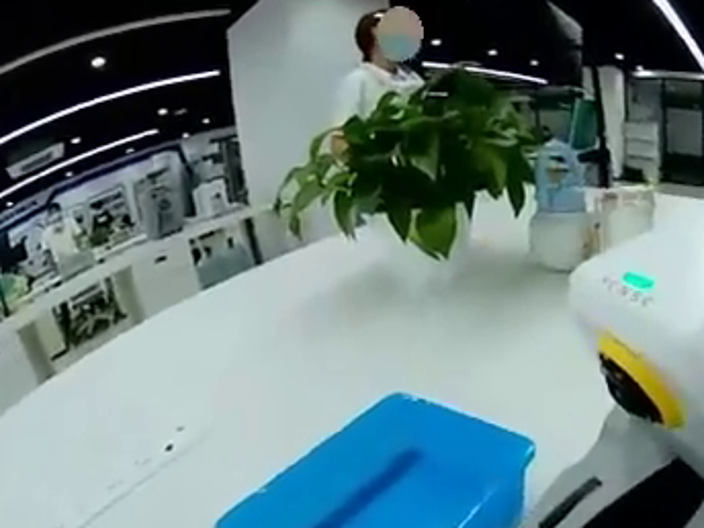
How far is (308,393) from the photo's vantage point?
0.454 m

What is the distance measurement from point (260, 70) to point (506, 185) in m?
2.772

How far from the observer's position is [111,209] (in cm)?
414.6

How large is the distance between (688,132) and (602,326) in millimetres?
5790

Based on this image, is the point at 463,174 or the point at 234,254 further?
the point at 234,254

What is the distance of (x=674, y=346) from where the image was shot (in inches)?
2.28

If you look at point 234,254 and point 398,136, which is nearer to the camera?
point 398,136

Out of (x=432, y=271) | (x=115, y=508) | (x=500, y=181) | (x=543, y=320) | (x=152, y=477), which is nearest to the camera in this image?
(x=115, y=508)

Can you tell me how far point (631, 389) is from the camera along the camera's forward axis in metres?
0.075

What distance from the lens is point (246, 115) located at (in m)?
2.941

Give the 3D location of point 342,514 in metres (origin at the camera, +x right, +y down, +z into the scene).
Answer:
(-0.014, 0.173, 0.267)

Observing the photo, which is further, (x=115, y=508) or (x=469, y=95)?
(x=469, y=95)

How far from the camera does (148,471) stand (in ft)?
1.264

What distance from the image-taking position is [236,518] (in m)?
0.227

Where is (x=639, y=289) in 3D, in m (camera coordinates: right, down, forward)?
(0.056, 0.003, 0.072)

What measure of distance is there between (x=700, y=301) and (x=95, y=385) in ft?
2.695

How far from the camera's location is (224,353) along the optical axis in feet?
2.046

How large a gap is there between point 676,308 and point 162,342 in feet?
2.688

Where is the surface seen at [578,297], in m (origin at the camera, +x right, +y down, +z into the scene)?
(0.052, 0.006, 0.090)

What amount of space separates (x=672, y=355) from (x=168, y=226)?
317.0 cm

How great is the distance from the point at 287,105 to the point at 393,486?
3049mm

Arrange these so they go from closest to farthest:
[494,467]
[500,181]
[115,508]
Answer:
[494,467], [115,508], [500,181]

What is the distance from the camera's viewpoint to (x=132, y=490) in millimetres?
362
